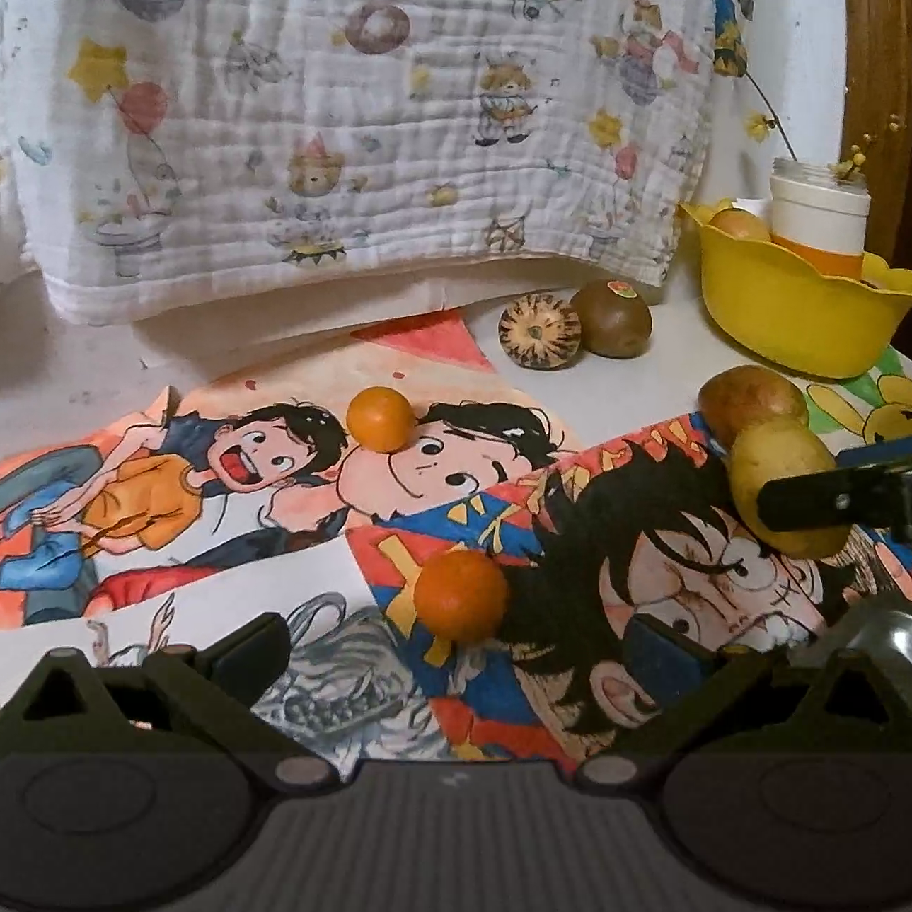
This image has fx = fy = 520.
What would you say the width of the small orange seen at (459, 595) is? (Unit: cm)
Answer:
Close to 3.3 cm.
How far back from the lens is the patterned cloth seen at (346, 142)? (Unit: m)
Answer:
Its depth is about 0.228 m.
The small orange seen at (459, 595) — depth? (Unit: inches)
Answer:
Depth: 6.8 in.
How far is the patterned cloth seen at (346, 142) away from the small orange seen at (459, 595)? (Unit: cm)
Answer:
I get 23.3 cm.
